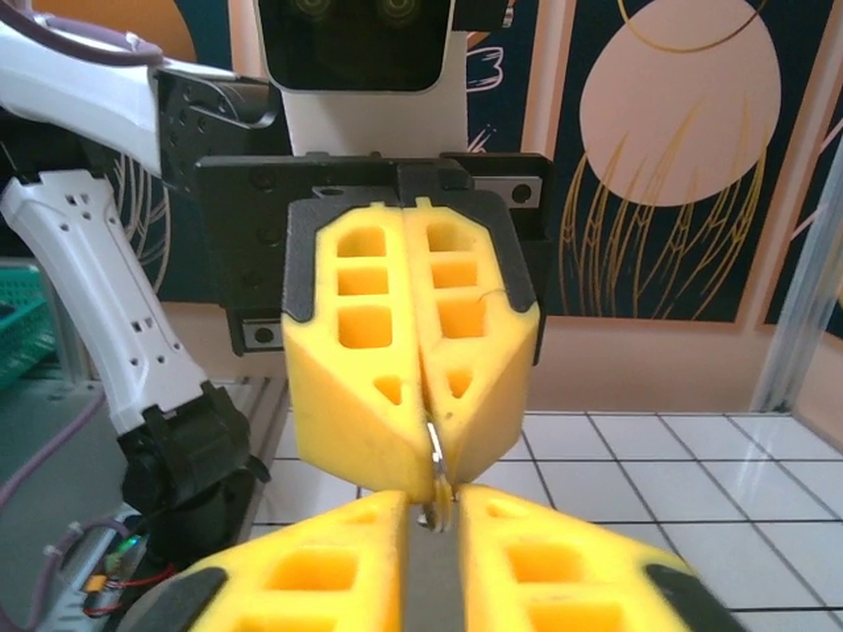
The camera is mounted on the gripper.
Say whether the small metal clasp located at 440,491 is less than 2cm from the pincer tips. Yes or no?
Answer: Yes
